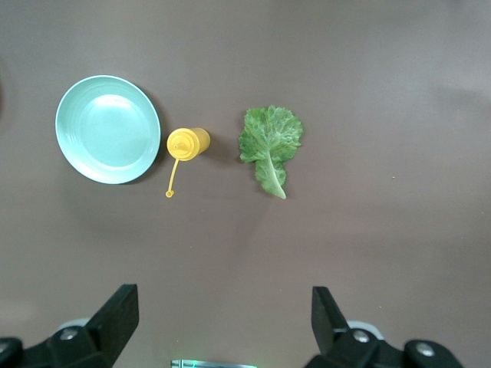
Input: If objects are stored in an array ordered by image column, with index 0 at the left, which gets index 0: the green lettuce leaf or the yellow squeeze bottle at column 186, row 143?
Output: The yellow squeeze bottle
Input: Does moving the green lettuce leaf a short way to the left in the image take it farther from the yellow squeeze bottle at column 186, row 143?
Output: No
